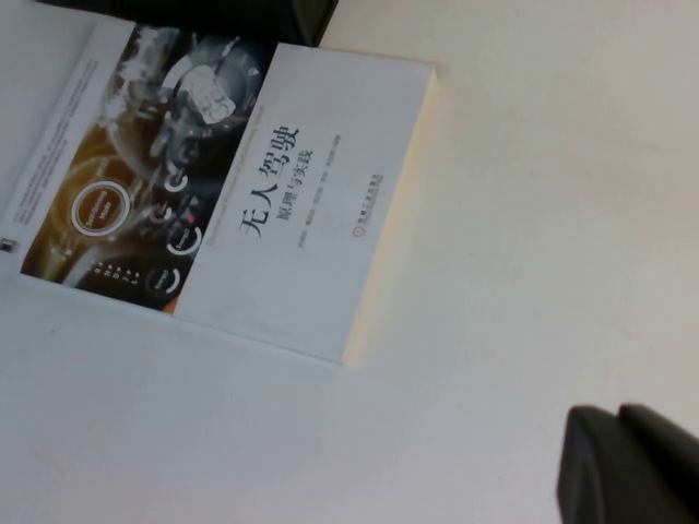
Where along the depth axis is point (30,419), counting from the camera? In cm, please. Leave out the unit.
35.0

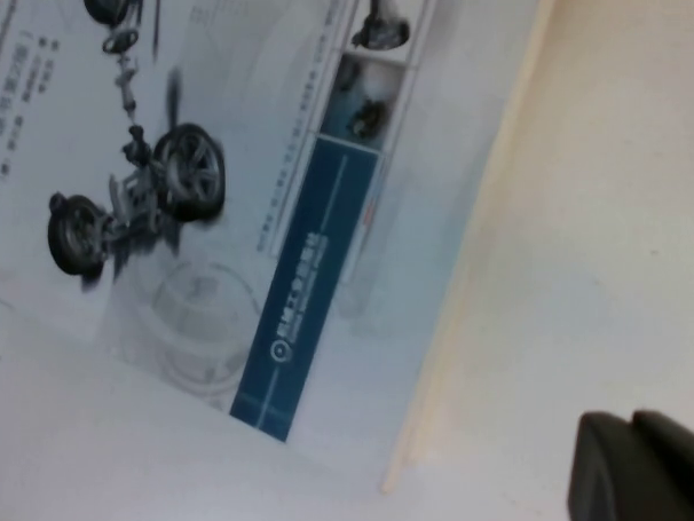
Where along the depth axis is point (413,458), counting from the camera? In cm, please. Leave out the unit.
20.2

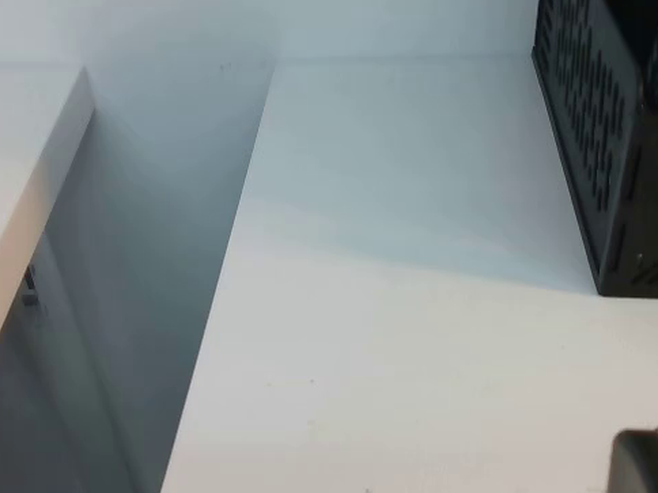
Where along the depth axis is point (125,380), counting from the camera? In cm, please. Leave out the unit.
72.4

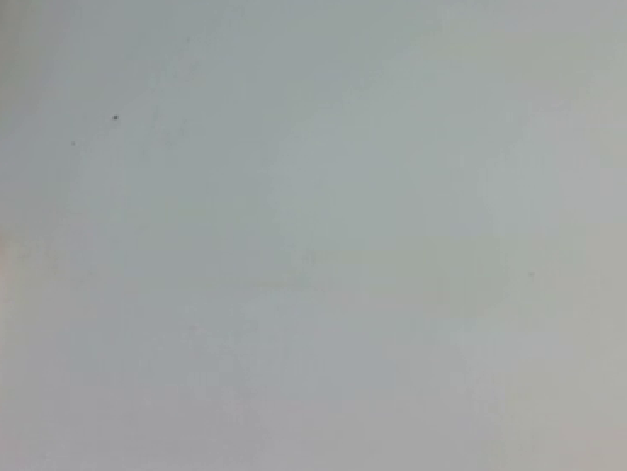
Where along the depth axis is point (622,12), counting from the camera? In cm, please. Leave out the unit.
54.8

